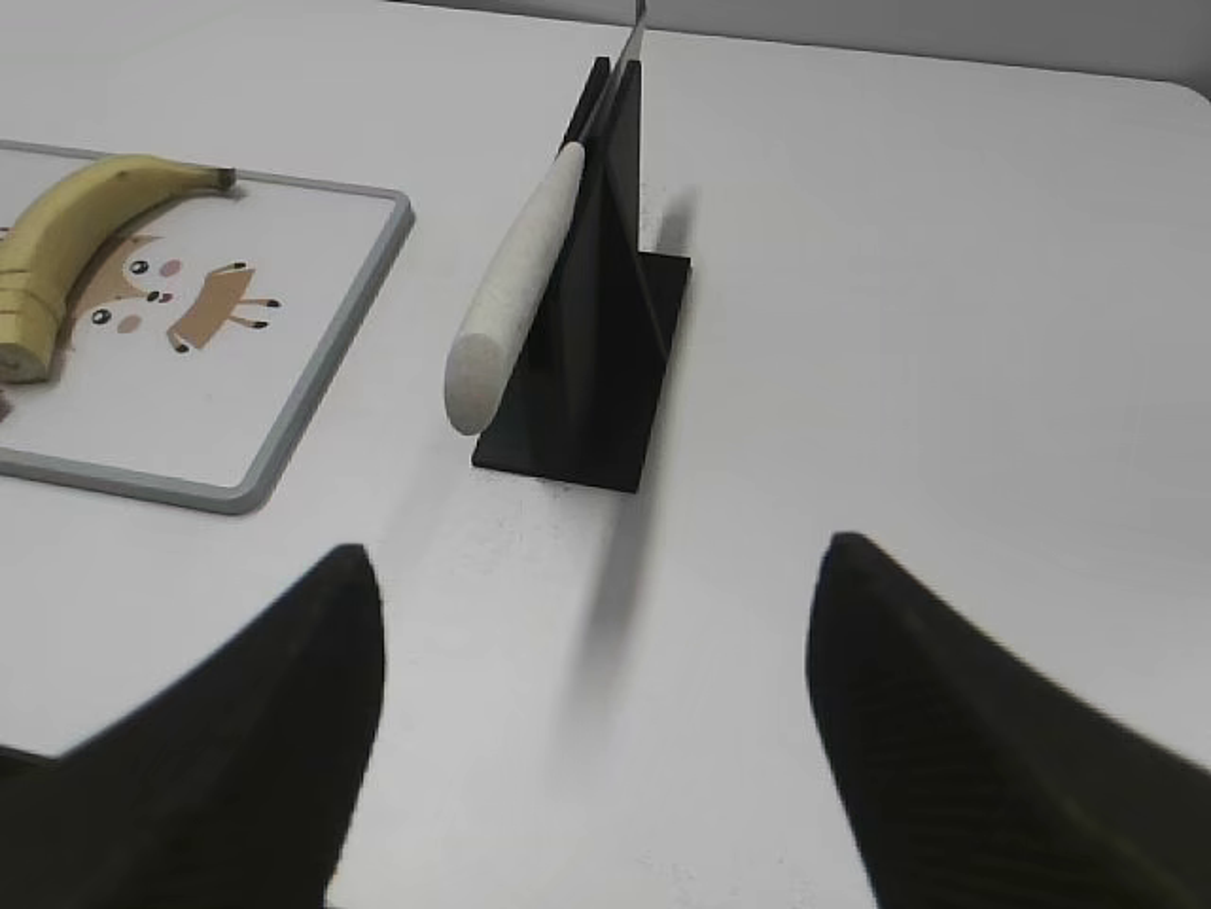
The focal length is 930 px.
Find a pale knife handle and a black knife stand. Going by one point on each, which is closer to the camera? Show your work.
Pale knife handle: pixel (481, 360), depth: about 27.6 cm
Black knife stand: pixel (581, 396), depth: about 41.5 cm
Compare the depths: 27.6 < 41.5
Closer to the camera: pale knife handle
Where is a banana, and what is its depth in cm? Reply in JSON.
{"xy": [61, 231], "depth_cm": 48.2}
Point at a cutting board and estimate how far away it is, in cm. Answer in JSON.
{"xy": [216, 317], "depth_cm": 48.3}
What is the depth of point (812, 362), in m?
0.467
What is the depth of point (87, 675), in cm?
37.1
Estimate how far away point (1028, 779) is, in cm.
7.2
